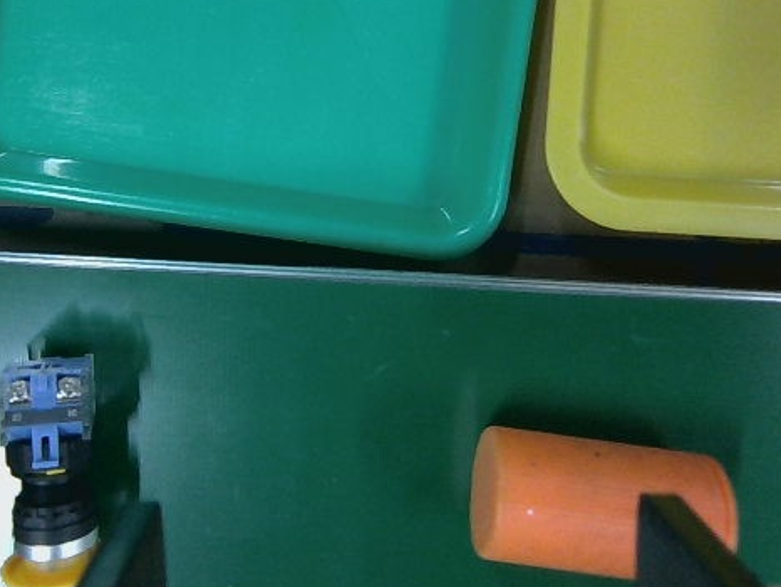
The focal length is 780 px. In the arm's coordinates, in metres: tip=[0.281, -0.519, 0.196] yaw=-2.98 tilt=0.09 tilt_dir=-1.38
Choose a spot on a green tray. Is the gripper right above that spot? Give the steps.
Green tray: at (253, 32)
Where the gripper would land: (371, 379)
Error right in the image ≈ -0.047 m
Error up in the image ≈ 0.143 m
Image right, in the arm's axes = (cos(yaw), sin(yaw)) = (cos(-2.98), sin(-2.98)) = (-0.987, -0.161)
Image up, in the arm's axes = (-sin(yaw), cos(yaw)) = (0.161, -0.987)
Move = error right · image right + error up · image up = -0.047 · (-0.987, -0.161) + 0.143 · (0.161, -0.987) = (0.069, -0.134) m
Goal = tip + move = (0.281, -0.519) + (0.069, -0.134) = (0.350, -0.653) m
Distance to move = √(0.069² + (-0.134)²) = 0.151 m
Lined up (within 0.02 m)? 0.151 ≥ 0.02, so no
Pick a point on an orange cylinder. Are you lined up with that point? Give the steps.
Orange cylinder: at (555, 497)
Where the gripper would land: (371, 379)
Error right in the image ≈ 0.059 m
Error up in the image ≈ -0.035 m
Image right, in the arm's axes = (cos(yaw), sin(yaw)) = (cos(-2.98), sin(-2.98)) = (-0.987, -0.161)
Image up, in the arm's axes = (-sin(yaw), cos(yaw)) = (0.161, -0.987)
Move = error right · image right + error up · image up = 0.059 · (-0.987, -0.161) + (-0.035) · (0.161, -0.987) = (-0.064, 0.025) m
Goal = tip + move = (0.281, -0.519) + (-0.064, 0.025) = (0.217, -0.494) m
Distance to move = √((-0.064)² + 0.025²) = 0.069 m
Lined up (within 0.02 m)? 0.069 ≥ 0.02, so no
